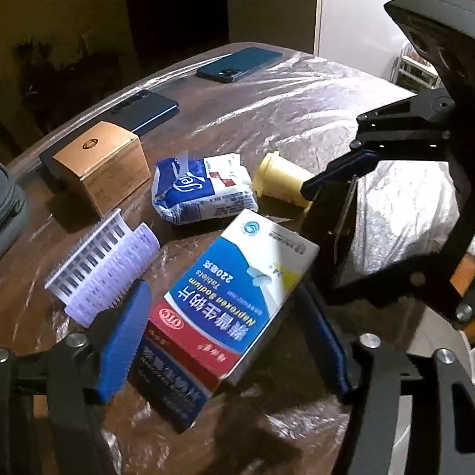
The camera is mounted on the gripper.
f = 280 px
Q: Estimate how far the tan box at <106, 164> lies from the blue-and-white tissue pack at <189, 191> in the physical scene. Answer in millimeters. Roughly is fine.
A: about 64 millimetres
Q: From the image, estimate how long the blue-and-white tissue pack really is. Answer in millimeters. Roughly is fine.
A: about 63 millimetres
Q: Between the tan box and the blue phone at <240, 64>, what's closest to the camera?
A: the tan box
